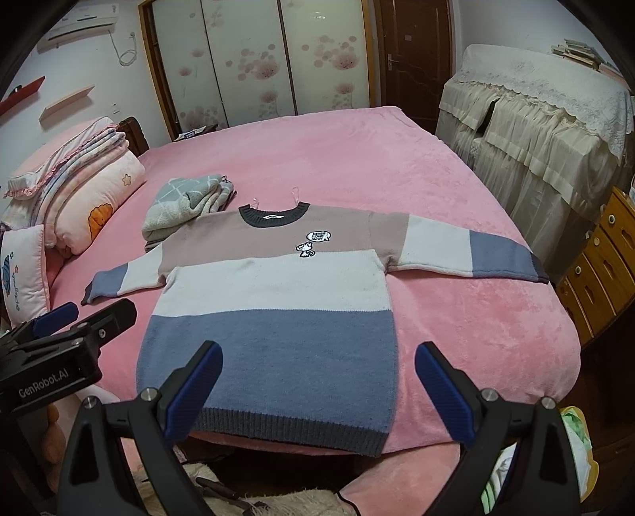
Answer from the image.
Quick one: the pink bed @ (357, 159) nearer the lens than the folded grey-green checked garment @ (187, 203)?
no

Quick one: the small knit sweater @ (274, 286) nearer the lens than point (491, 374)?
no

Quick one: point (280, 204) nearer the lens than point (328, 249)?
no

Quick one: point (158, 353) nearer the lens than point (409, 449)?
no

